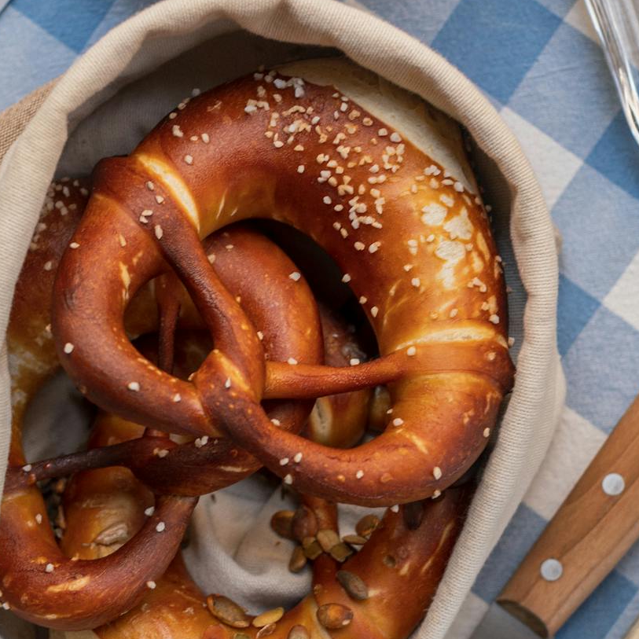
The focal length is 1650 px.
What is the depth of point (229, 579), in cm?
44.4
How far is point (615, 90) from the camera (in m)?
0.47
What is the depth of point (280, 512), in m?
0.45
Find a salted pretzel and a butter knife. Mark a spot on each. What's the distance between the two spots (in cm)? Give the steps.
Salted pretzel: pixel (356, 218), depth: about 42.0 cm
Butter knife: pixel (530, 619), depth: about 46.4 cm
Gap across the image: about 12.0 cm
Depth gap = 46.4 - 42.0 = 4.4 cm
Total distance = sqrt(gap across the image^2 + depth gap^2) = sqrt(12.0^2 + 4.4^2) = 12.8 cm
